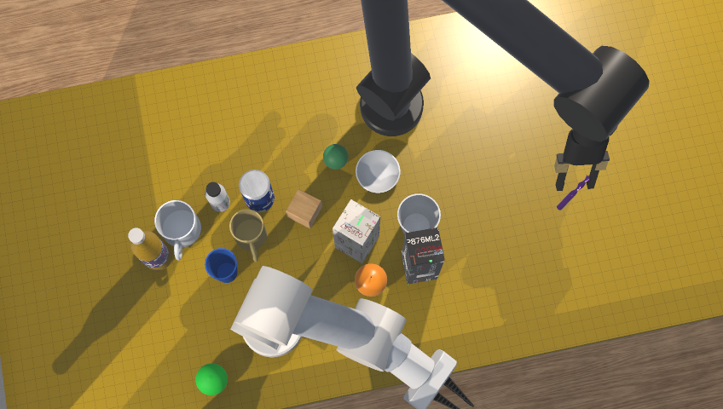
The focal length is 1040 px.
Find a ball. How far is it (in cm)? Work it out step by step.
Location: (211, 379)
Edge pixels: (200, 368), (222, 390)
Size in pixels = sqrt((222 - 200)^2 + (390 - 368)^2) = 31 px
Real size: about 6.4 cm
Distance = focal length * real size / size in pixels = 1040 * 6.4 / 31 = 214.7 cm
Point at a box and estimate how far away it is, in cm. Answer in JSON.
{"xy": [356, 231], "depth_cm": 211.0}
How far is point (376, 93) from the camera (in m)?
2.167
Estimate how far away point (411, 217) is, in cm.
231.0
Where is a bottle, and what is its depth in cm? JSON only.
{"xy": [217, 197], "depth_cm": 222.5}
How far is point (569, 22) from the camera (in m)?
2.427
